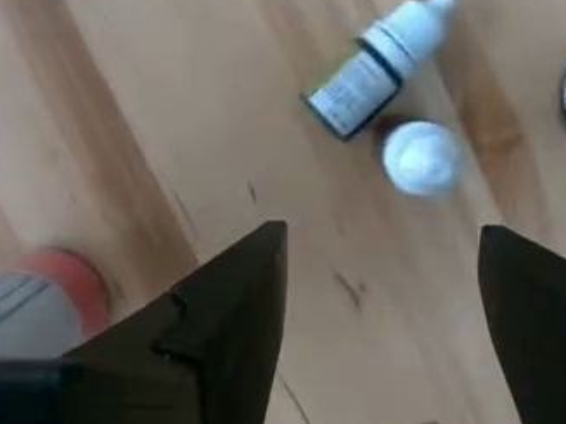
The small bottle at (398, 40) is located 6.4 cm from the end effector's fingertips.
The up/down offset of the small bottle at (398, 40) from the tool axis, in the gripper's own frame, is 3.3 cm up.
